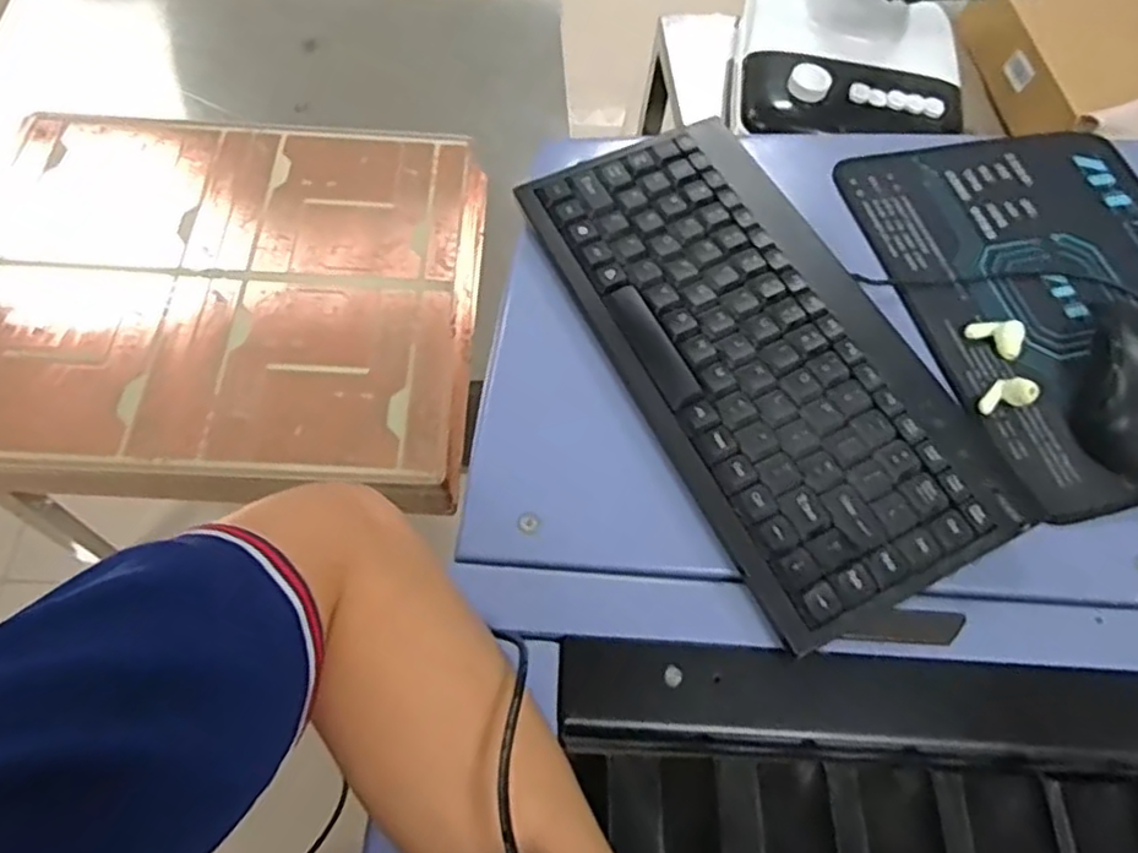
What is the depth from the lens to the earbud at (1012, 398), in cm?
42.5
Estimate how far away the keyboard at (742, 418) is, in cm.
42.5
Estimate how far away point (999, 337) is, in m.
0.443
